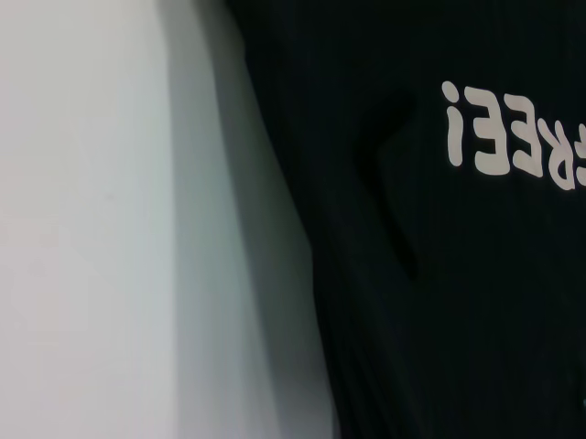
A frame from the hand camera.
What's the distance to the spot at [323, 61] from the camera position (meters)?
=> 0.255 m
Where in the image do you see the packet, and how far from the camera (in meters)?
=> I can't see the packet here.
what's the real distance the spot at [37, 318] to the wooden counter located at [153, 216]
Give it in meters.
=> No wooden counter in view, so I can't say.
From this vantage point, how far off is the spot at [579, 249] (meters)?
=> 0.358 m
